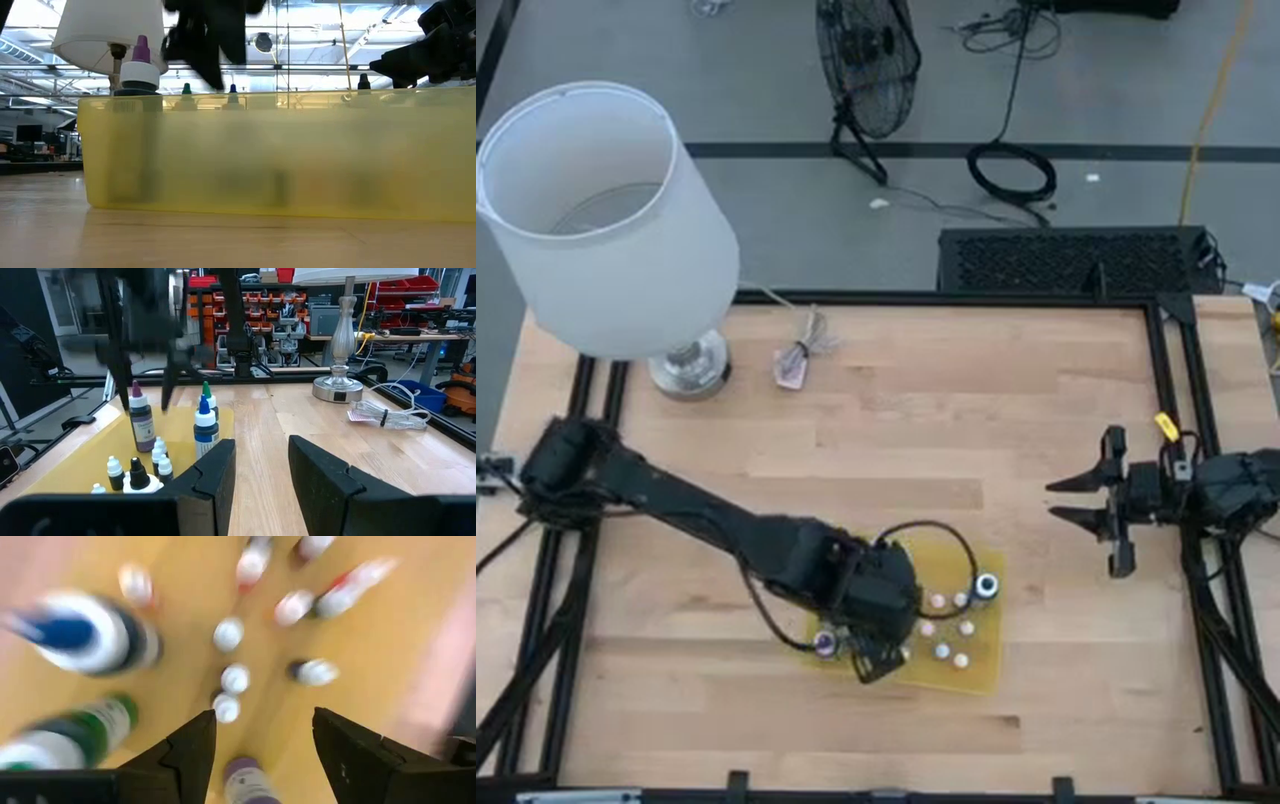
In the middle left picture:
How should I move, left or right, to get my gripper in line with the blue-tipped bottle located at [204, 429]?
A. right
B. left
B

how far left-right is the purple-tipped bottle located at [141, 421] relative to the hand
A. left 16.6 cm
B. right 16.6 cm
A

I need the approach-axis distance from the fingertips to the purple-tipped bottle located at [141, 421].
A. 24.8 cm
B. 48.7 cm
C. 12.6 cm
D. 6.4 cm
A

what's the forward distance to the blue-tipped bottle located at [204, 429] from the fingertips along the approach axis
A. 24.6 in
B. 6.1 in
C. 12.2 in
B

